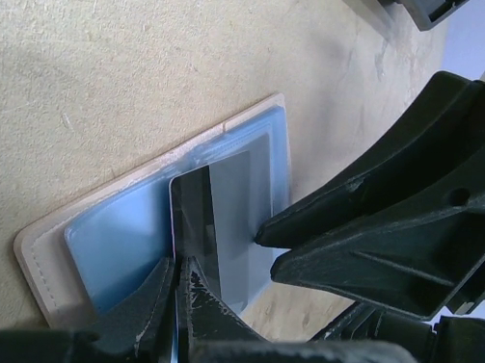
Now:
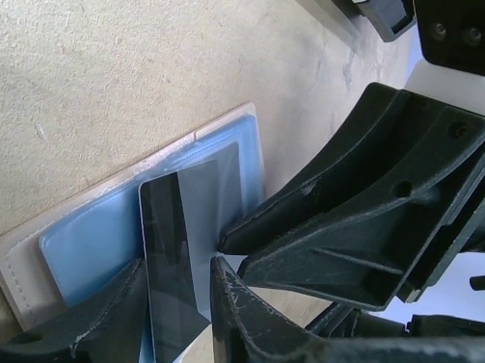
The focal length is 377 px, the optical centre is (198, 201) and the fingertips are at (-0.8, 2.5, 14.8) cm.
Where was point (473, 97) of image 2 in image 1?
out of view
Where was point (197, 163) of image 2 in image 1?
[229, 155]
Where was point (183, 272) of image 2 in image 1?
[210, 272]
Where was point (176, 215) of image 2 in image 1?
[206, 210]
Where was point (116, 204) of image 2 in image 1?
[142, 197]
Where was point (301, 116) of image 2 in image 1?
[329, 109]
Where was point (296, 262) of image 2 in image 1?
[333, 263]
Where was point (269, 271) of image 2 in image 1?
[303, 270]
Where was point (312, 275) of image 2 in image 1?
[351, 278]
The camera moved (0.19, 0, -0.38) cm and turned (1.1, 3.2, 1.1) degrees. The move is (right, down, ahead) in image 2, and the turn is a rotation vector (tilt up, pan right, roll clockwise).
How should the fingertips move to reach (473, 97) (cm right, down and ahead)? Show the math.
Same point in image 1: out of view, so can't triangulate
Estimated depth ≈ 17.8 cm
Right of the camera ≈ 13.2 cm
Down from the camera ≈ -5.0 cm
From the fingertips = (right, down, depth) - fingertips = (13.2, -5.0, 17.8) - (-0.8, 2.5, 14.8) = (14.0, -7.5, 3.0) cm
Is that point where the fingertips would close? no
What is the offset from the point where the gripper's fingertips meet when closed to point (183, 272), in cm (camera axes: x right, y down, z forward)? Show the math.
Same point in image 1: (210, 272)
Lens distortion: small
Without the rotation = (210, 272) rotated by (-1.1, -3.2, -1.1) degrees = (190, 279)
Shift in x = 190 - 183 = 7 px, too small to triangulate
Estimated depth ≈ 17.0 cm
Right of the camera = (x - centre x) × depth / focal length = (183 - 198) × 17.0 / 377 = -0.7 cm
Down from the camera = (y - centre y) × depth / focal length = (272 - 201) × 17.0 / 377 = 3.2 cm
From the fingertips = (right, down, depth) - fingertips = (-0.7, 3.2, 17.0) - (-0.8, 2.5, 14.8) = (0.1, 0.7, 2.2) cm
Is that point where the fingertips would close? no
